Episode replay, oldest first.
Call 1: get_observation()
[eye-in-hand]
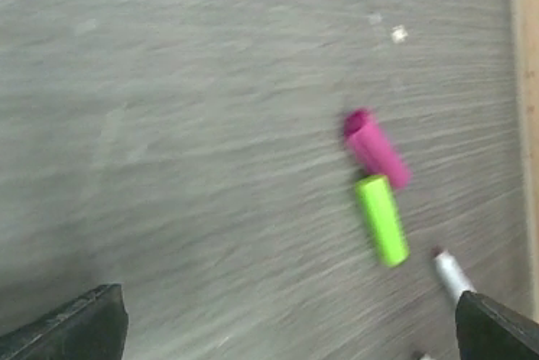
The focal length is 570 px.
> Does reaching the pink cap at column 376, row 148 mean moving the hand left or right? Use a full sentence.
In the photo, the pink cap at column 376, row 148 is found to the right of the gripper.
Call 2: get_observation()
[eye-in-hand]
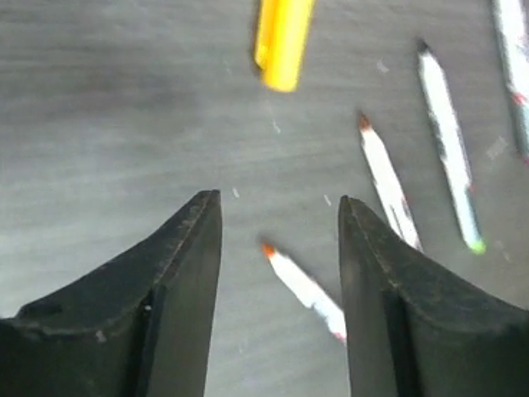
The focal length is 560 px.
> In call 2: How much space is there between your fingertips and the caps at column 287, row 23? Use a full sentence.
The separation between the fingertips and the caps at column 287, row 23 measures 2.2 inches.
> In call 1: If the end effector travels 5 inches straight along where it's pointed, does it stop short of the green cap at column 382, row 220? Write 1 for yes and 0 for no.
0
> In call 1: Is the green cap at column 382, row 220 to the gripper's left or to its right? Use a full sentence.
To grasp the green cap at column 382, row 220, the jaws have to slide right.
